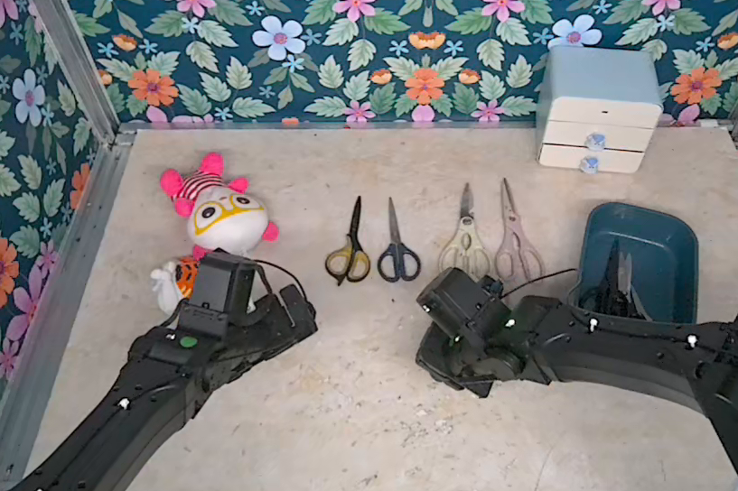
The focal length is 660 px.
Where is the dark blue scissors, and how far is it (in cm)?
(397, 260), 104.8 cm
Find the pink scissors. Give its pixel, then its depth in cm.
(515, 258), 105.0 cm
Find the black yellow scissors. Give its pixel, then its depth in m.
(350, 261), 1.036 m
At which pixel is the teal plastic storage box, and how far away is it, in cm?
(632, 257), 104.2 cm
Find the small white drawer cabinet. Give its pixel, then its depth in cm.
(596, 106), 106.0 cm
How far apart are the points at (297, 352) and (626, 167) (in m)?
0.639
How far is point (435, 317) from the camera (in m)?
0.736
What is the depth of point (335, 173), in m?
1.169
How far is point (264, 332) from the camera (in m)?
0.759
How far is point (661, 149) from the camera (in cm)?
120.3
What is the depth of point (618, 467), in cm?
84.9
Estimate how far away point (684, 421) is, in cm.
87.9
